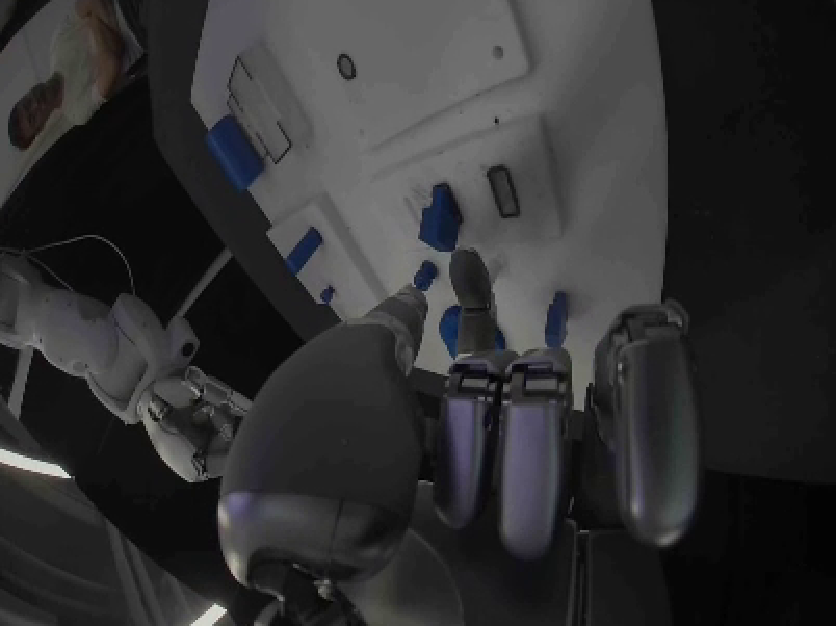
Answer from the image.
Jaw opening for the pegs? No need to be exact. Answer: 2 cm
